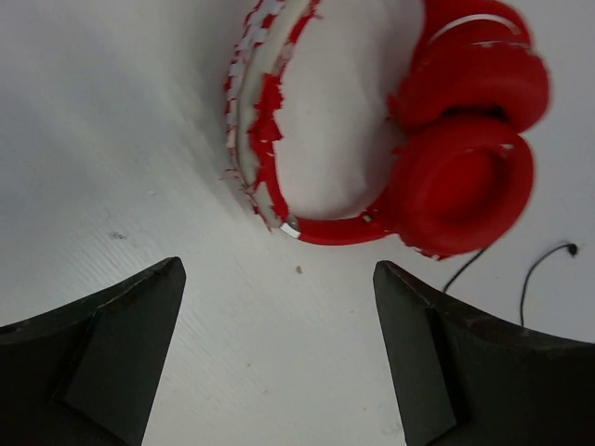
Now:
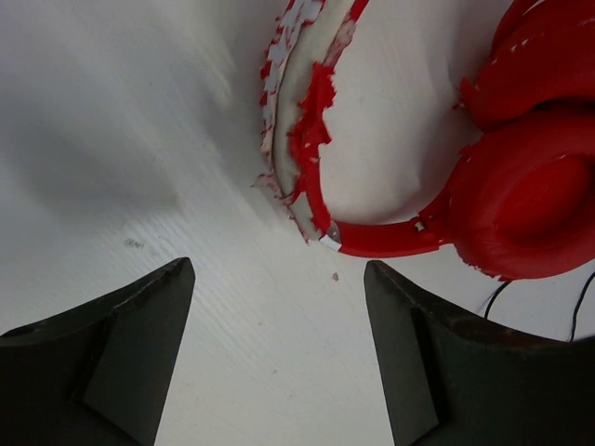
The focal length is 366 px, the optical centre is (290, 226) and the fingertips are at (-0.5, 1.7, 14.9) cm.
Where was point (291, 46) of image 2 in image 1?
[247, 62]
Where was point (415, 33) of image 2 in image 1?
[348, 59]
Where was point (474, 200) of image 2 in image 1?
[409, 189]
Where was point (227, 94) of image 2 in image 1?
[197, 105]
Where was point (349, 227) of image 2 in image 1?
[307, 221]
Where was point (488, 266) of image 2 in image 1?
[424, 245]
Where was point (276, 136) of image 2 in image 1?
[238, 134]
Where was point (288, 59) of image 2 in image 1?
[245, 73]
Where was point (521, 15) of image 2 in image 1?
[426, 44]
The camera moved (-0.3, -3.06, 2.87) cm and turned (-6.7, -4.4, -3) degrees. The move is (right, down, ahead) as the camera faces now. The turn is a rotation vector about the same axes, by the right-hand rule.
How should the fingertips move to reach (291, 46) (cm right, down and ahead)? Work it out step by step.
In image 1: (247, 62)
Lens distortion: small
Without the rotation = (247, 62) rotated by (6.7, 4.4, 3) degrees = (284, 7)
Shift in y = 7 − 46 = -39 px
Pixels from centre = 7 − 226 = -219 px
Depth = (focal length × move down − pixels from centre × move ahead) / shift = (366 × (-3.06) − (-219) × 2.87) / (-39) = (-1119.96 − (-628.53)) / (-39) = -491.43 / (-39) = 12.6 cm
Right of the camera = (x − centre x) × depth / focal length = (291 − 290) × 12.6 / 366 = 0.0 cm
Down from the camera = (y − centre y) × depth / focal length = (46 − 226) × 12.6 / 366 = -6.2 cm
From the fingertips = (right, down, depth) − fingertips = (0.0, -6.2, 12.6) − (-0.5, 1.7, 14.9) = (0.5, -7.9, -2.3) cm
Is that point where the fingertips would close? no
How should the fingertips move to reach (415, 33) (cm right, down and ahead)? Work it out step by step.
In image 1: (348, 59)
Lens distortion: small
Without the rotation = (348, 59) rotated by (6.7, 4.4, 3) degrees = (393, 5)
Shift in y = 5 − 33 = -28 px
Pixels from centre = 5 − 226 = -221 px
Depth = (focal length × move down − pixels from centre × move ahead) / shift = (366 × (-3.06) − (-221) × 2.87) / (-28) = (-1119.96 − (-634.27)) / (-28) = -485.69 / (-28) = 17.3 cm
Right of the camera = (x − centre x) × depth / focal length = (415 − 290) × 17.3 / 366 = 5.9 cm
Down from the camera = (y − centre y) × depth / focal length = (33 − 226) × 17.3 / 366 = -9.1 cm
From the fingertips = (right, down, depth) − fingertips = (5.9, -9.1, 17.3) − (-0.5, 1.7, 14.9) = (6.4, -10.8, 2.4) cm
Is that point where the fingertips would close? no
